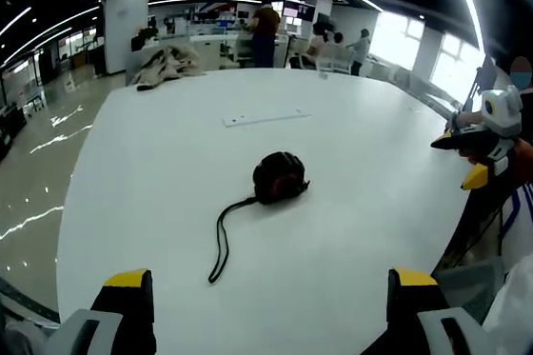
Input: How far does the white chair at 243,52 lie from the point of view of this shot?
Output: 295.8 centimetres
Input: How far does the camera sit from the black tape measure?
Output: 31.6 centimetres
